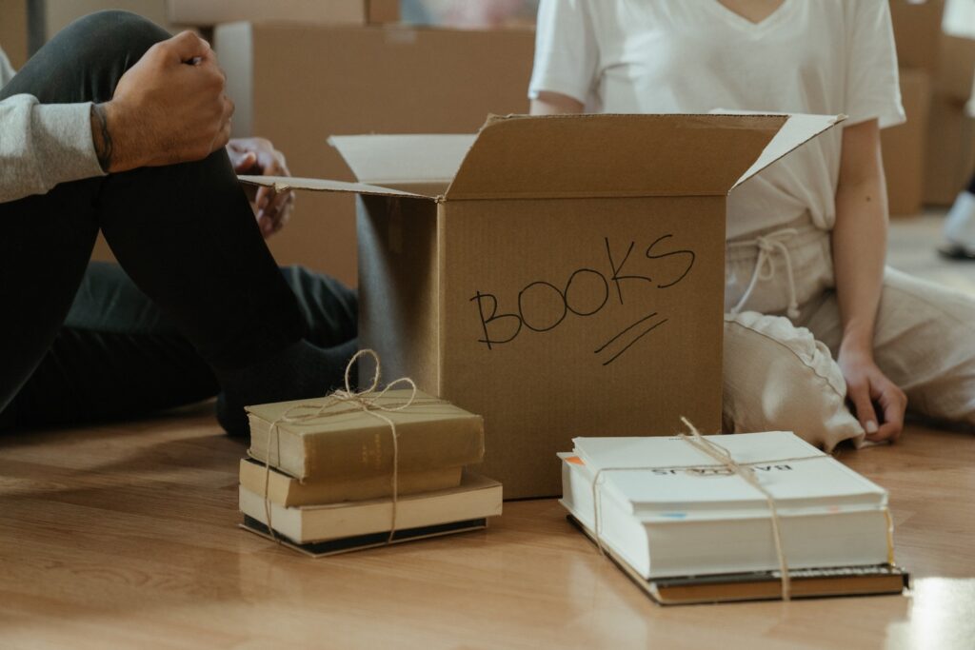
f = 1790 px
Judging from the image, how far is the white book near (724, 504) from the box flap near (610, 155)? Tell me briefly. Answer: Roughly 1.2 feet in a straight line.
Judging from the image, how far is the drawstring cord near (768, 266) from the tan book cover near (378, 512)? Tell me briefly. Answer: Roughly 2.1 feet in a straight line.
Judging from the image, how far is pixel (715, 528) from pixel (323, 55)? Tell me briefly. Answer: Roughly 4.4 feet in a straight line.
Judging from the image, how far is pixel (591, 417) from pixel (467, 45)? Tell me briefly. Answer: Roughly 3.6 feet in a straight line.
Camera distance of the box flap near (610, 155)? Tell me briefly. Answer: Depth: 5.3 feet.
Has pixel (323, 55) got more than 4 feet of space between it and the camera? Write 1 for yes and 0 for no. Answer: 1
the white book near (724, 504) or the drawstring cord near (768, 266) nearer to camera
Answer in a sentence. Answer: That's the white book.
